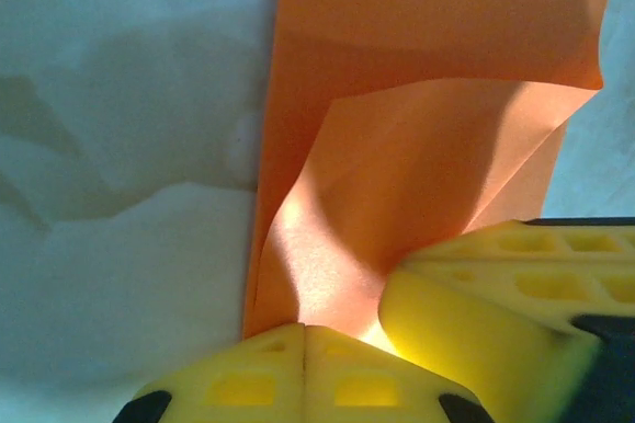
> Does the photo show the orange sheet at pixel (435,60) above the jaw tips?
Yes.
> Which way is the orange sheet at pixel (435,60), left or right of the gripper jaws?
right
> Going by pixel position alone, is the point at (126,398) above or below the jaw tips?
The point at (126,398) appears below the jaw tips in the image.
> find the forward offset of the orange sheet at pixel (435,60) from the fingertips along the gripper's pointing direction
The orange sheet at pixel (435,60): 18mm.
